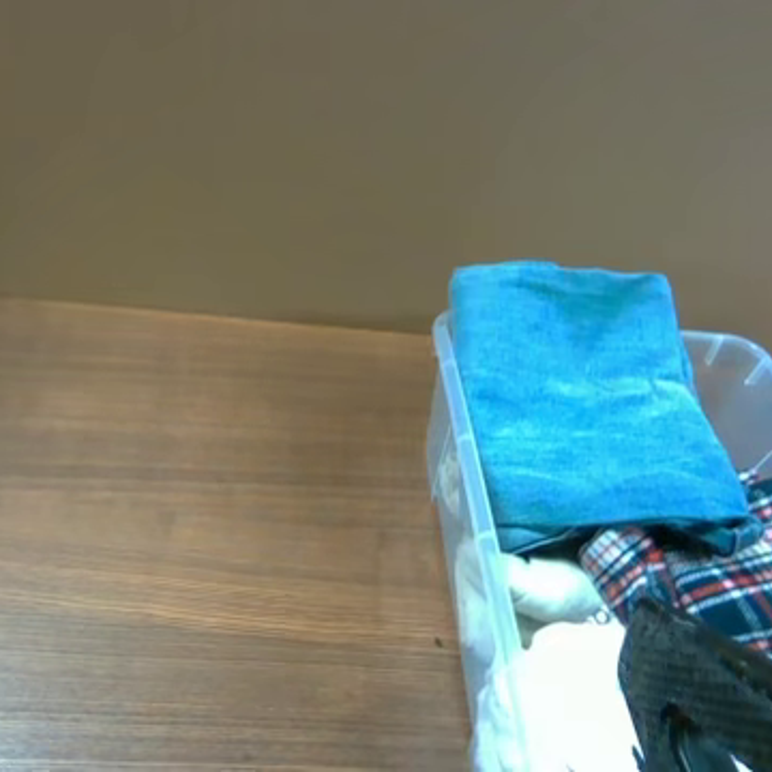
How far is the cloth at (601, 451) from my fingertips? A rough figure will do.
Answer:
42 cm
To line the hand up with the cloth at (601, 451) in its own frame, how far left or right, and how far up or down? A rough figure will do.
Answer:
right: 21 cm and down: 17 cm
